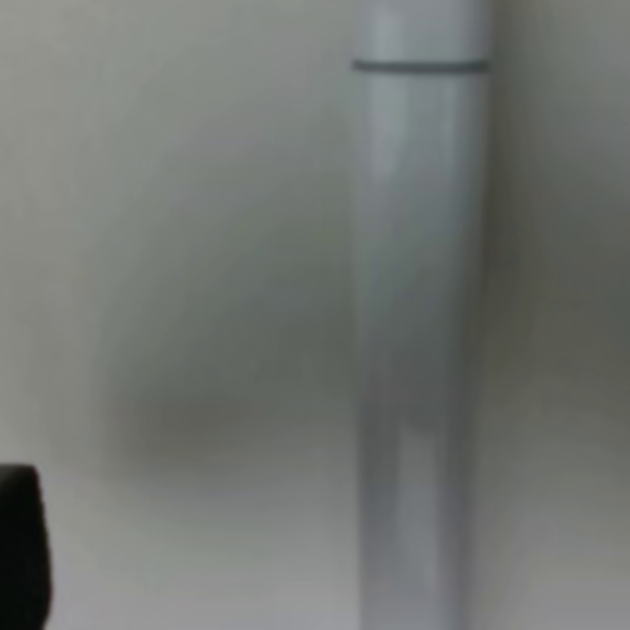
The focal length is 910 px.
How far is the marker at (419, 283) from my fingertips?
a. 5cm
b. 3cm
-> b
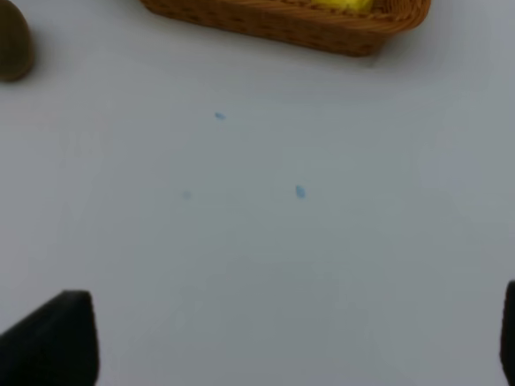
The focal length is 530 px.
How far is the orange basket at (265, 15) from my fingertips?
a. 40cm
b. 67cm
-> a
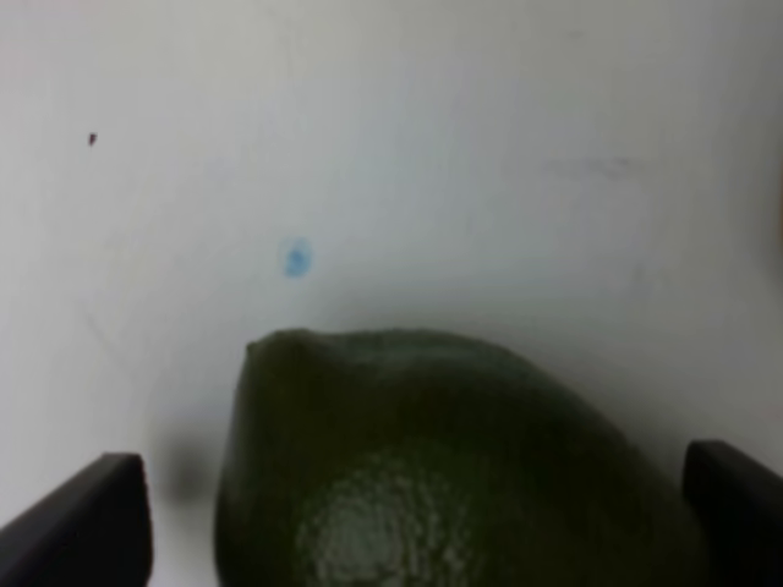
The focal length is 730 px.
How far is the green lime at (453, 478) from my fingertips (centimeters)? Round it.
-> 4cm.
